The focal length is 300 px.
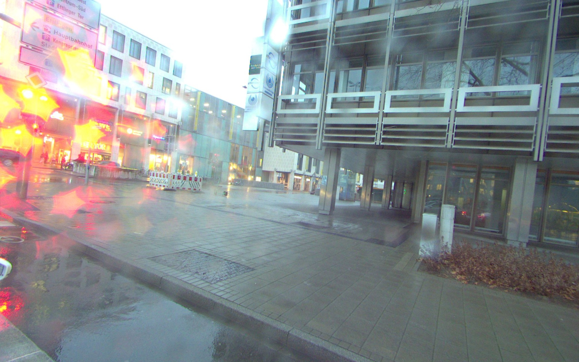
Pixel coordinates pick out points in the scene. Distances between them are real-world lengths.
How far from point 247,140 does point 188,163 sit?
176 feet

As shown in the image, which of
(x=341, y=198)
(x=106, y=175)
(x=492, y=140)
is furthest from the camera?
(x=341, y=198)

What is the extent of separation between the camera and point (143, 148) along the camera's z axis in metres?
51.6

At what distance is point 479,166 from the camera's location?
1364cm

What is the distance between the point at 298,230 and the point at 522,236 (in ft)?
26.8

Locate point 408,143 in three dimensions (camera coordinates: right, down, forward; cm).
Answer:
(481, -181, 1215)

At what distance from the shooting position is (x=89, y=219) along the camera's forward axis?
7.23 meters

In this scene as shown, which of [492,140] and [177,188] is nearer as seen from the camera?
[492,140]

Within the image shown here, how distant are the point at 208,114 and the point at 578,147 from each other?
61206mm

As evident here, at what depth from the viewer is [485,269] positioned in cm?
583

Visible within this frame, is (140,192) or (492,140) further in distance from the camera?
(140,192)

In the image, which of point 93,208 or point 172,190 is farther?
point 172,190

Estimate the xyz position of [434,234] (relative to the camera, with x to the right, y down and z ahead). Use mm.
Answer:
(3557, 1084, 7384)

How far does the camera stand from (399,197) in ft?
111

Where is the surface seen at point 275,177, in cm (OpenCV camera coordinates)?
(-409, -281, 7780)

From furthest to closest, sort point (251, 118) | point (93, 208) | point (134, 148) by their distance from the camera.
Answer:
point (134, 148), point (251, 118), point (93, 208)

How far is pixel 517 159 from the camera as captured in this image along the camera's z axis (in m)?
10.8

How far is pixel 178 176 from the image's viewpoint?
19393mm

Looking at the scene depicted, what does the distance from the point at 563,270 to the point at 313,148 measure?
10738 mm

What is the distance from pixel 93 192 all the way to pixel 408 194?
30.3 meters

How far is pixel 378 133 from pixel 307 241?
625 cm

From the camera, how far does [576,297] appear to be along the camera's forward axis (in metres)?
5.26

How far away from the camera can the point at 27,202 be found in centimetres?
907
